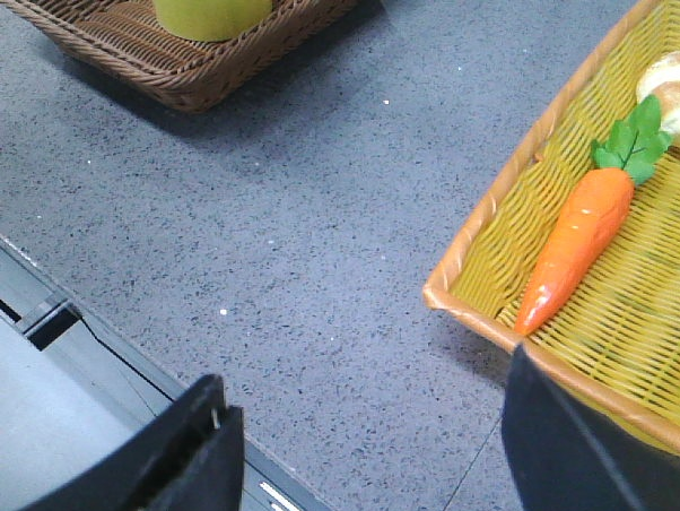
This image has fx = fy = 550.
**Question:** Should the end effector go left or right so it's aligned with the toy carrot?
**Answer:** right

**Question:** Please say distance from gripper finger tip until the basket @ [634, 345].
**Answer:** 0.280 m

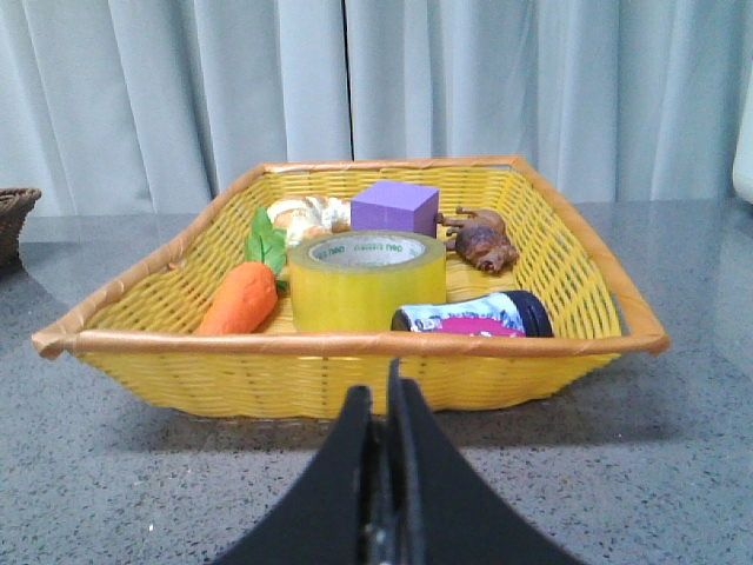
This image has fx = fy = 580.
**Question:** Should the end effector go left or right so it's aligned with the toy carrot @ [244, 300]?
**Answer:** left

**Question:** Please say distance from gripper finger tip until the basket @ [192, 367].
**Answer:** 0.180 m

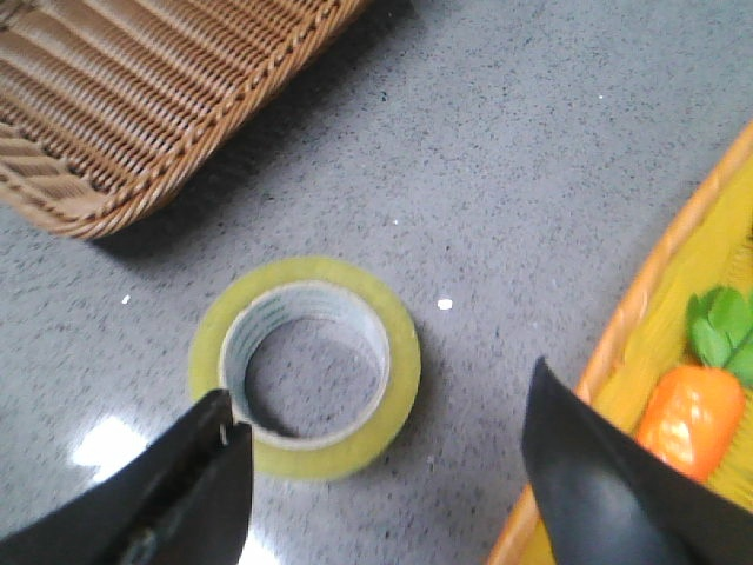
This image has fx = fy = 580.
**Question:** Should the end effector go left or right so it's aligned with the tape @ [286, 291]?
**Answer:** left

**Question:** Please say distance from gripper finger tip until the basket @ [121, 91].
**Answer:** 0.341 m

